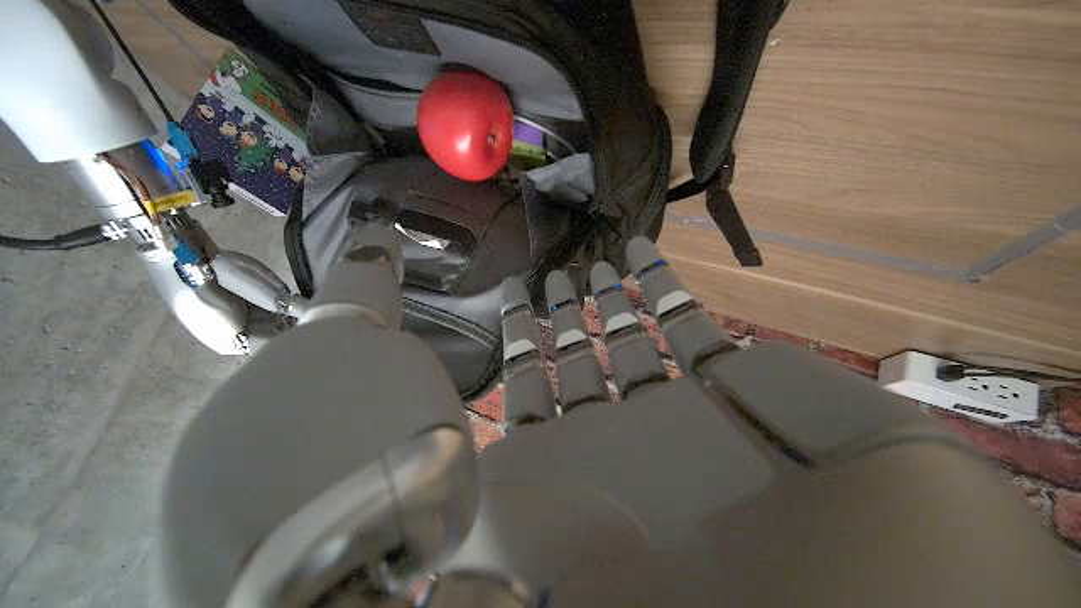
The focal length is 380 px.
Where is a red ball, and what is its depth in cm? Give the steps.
Position in the image: (463, 112)
Edges: (418, 126), (512, 126)
Apparent span = 512 − 418 = 94 px
Real span ≈ 7.6 cm
Depth = focal length × real span / apparent span = 380 × 7.6 / 94 = 30.7 cm
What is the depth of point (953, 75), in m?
0.24
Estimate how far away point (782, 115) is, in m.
0.30
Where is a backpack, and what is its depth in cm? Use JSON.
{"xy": [355, 53], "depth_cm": 31.6}
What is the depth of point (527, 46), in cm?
19.3
